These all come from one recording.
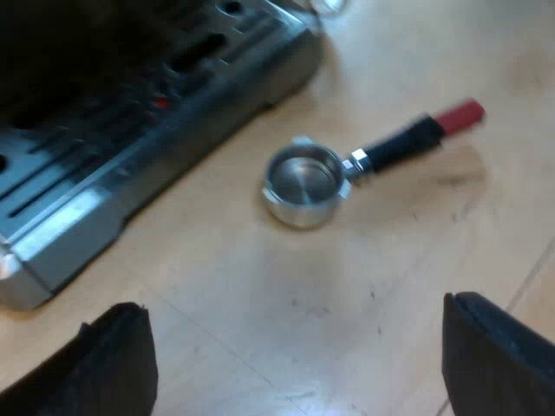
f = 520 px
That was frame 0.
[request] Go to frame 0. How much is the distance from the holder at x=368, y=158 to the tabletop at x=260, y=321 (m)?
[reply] 0.151
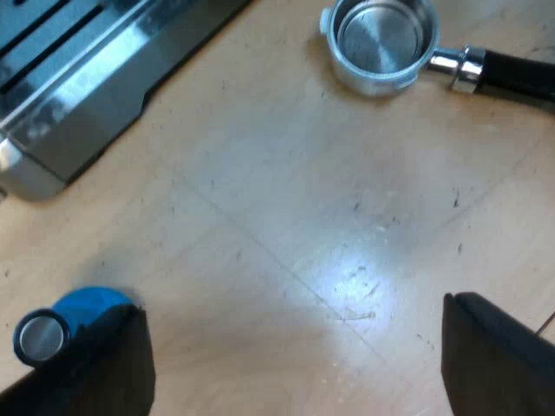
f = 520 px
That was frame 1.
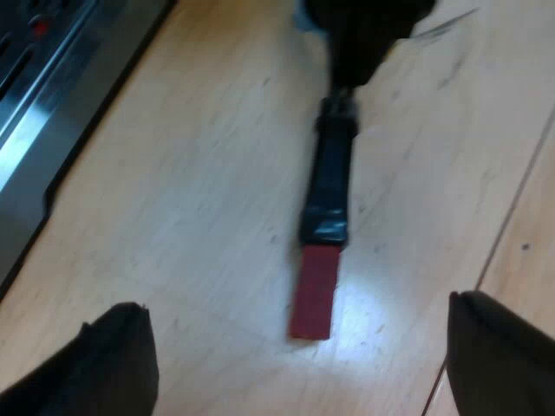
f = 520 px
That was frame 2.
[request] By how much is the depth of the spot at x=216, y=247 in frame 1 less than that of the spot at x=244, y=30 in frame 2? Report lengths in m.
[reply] 0.055
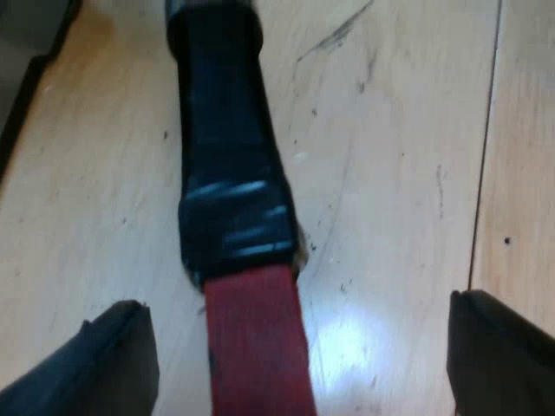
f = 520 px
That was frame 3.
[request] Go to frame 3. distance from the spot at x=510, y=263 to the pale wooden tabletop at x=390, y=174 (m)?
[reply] 0.075
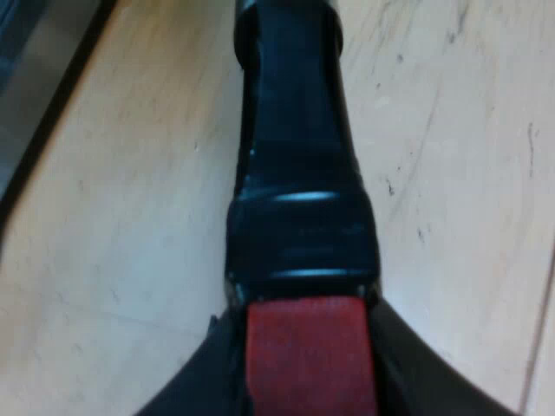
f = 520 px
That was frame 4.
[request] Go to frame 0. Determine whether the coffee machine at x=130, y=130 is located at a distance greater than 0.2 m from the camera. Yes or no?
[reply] Yes.
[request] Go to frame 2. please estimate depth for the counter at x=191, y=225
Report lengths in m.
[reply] 0.316
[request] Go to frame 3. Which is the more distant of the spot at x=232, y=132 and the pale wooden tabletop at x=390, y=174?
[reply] pale wooden tabletop at x=390, y=174
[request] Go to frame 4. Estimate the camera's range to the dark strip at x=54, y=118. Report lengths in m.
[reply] 0.269
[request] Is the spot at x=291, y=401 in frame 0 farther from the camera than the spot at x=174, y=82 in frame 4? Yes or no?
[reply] Yes.
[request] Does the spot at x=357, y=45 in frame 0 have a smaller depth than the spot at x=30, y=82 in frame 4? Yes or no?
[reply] No.
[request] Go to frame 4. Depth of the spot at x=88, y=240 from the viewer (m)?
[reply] 0.247
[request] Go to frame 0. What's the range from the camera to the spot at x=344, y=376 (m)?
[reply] 0.344
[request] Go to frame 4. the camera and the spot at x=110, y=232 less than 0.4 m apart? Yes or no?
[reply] Yes.
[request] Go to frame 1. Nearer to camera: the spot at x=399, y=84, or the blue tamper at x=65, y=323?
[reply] blue tamper at x=65, y=323
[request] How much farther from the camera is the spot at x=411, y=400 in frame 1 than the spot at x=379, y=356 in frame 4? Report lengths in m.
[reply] 0.190
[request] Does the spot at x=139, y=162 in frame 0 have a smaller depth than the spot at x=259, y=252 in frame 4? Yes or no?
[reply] No.
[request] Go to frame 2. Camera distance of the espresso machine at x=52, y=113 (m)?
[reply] 0.282
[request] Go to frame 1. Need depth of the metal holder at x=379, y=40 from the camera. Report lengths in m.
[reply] 0.310
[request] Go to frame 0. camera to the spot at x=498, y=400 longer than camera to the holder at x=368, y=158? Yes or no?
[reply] No.
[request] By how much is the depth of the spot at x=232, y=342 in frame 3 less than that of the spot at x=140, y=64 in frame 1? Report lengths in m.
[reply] 0.169
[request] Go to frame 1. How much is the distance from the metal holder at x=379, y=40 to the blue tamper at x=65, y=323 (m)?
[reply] 0.227
